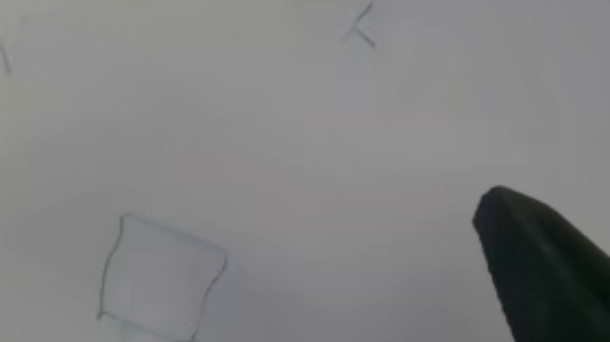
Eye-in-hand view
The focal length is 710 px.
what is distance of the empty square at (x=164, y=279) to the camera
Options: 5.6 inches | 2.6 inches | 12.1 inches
12.1 inches
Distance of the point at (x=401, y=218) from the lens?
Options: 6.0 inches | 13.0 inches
13.0 inches
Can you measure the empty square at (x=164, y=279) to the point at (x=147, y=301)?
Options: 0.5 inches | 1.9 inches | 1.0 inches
0.5 inches
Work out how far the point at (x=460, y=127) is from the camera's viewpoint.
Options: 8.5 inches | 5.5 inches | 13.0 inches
13.0 inches
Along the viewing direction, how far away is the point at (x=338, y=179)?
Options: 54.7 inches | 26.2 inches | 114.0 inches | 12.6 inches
12.6 inches
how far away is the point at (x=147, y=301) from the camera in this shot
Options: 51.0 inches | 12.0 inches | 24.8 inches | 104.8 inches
12.0 inches
